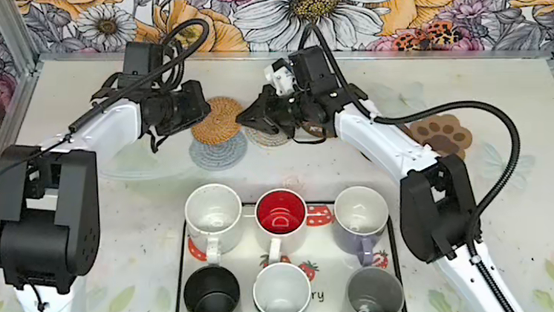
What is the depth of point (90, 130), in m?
0.648
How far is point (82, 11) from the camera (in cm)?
120.5
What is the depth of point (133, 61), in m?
0.830
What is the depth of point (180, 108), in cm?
91.3
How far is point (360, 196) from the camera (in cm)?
91.8
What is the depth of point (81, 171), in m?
0.559
